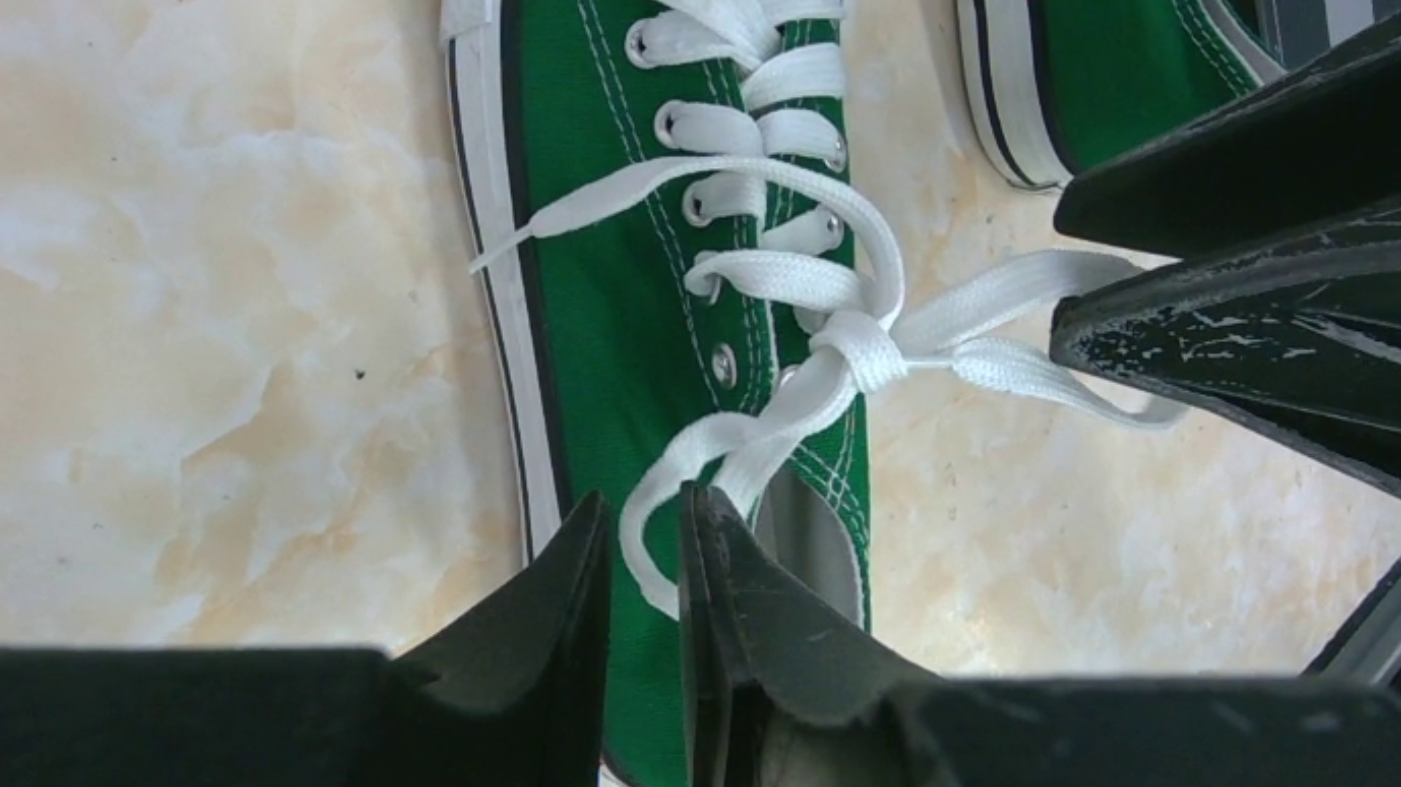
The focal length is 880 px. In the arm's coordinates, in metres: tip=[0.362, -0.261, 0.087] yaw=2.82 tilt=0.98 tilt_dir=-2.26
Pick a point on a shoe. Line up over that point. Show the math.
Shoe: at (1111, 47)
Spot straight below the gripper: (540, 483)
Gap right in the picture ≈ 0.151 m
Gap up in the picture ≈ 0.116 m
Picture right, in the arm's axes = (cos(yaw), sin(yaw)) = (cos(2.82), sin(2.82)) = (-0.949, 0.316)
Picture up, in the arm's axes = (-sin(yaw), cos(yaw)) = (-0.316, -0.949)
Move = gap right × picture right + gap up × picture up = 0.151 × (-0.949, 0.316) + 0.116 × (-0.316, -0.949) = (-0.180, -0.062) m
Goal = tip + move = (0.362, -0.261) + (-0.180, -0.062) = (0.182, -0.323) m
Length of the move = √((-0.180)² + (-0.062)²) = 0.190 m
Already lined up (within 0.02 m)? 0.190 ≥ 0.02, so no
